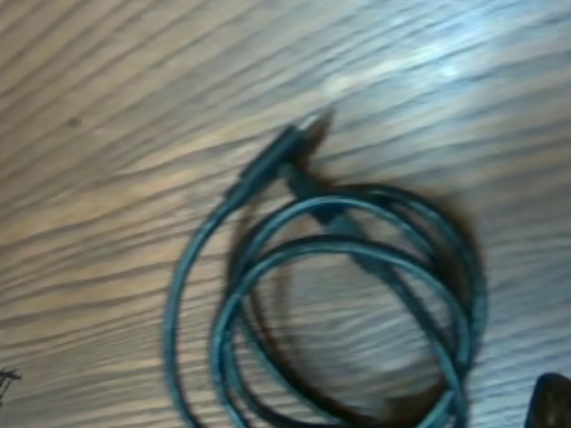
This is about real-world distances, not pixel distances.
| straight-line distance the point at column 562, row 313 to the point at column 426, row 149 | 0.060 m |
| depth of the point at column 348, row 170 | 0.188 m |
| estimated 3D distance, the point at column 557, row 328 to the point at column 451, row 389 | 0.035 m |
